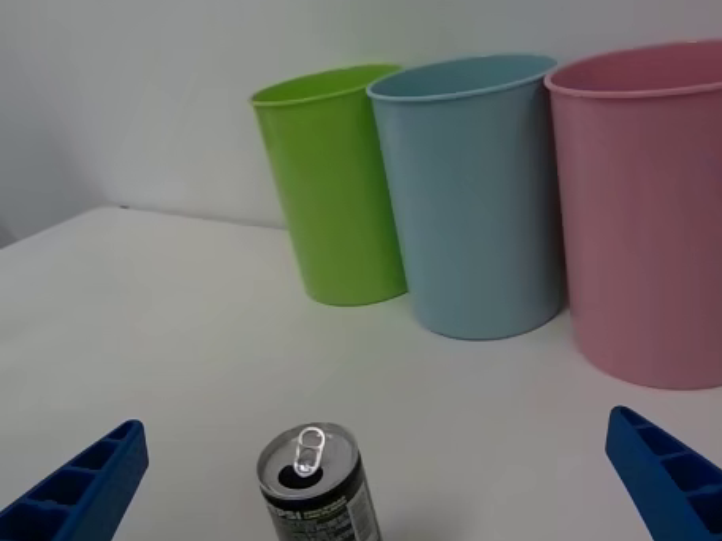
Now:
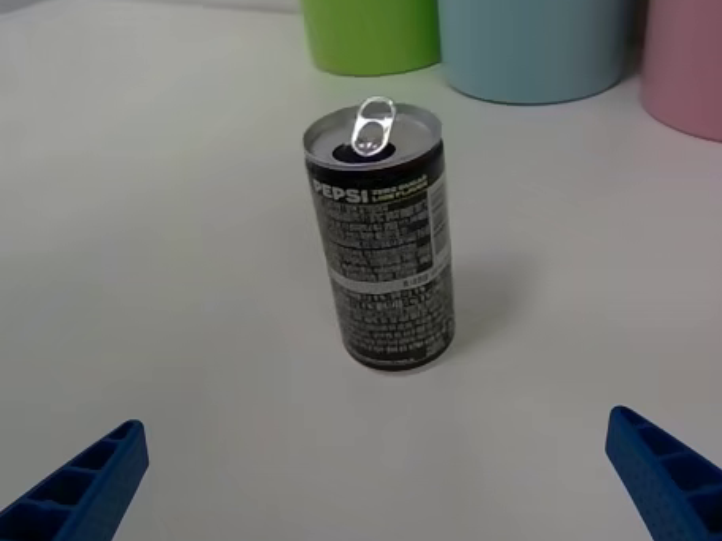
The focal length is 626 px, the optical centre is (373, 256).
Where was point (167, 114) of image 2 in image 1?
[176, 346]
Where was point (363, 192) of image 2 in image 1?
[297, 513]
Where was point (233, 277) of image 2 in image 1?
[219, 530]
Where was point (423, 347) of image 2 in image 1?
out of view
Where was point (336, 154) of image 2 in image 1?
[281, 476]
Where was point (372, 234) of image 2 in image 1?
[308, 539]
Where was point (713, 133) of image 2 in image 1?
[625, 376]
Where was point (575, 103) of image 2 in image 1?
[517, 338]
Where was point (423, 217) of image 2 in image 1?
[346, 523]
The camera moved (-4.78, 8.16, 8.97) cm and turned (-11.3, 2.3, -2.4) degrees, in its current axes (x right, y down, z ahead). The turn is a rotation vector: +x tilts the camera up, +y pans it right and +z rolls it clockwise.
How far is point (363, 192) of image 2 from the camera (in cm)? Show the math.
Match in image 1: (297, 513)
Lens distortion: small
Without the rotation = (297, 513) rotated by (11.3, -2.3, 2.4) degrees = (269, 375)
Parallax in y = 375 - 192 = 183 px
Pixels from centre = 375 - 256 = 119 px
Depth = (focal length · move down - pixels from centre · move ahead) / parallax = (626 · 8.16 - 119 · 8.97) / 183 = (5108.16 - 1067.43) / 183 = 4040.73 / 183 = 22.1 cm
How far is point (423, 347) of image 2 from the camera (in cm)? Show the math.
Match in image 1: out of view, so can't triangulate
Estimated depth ≈ 26.4 cm
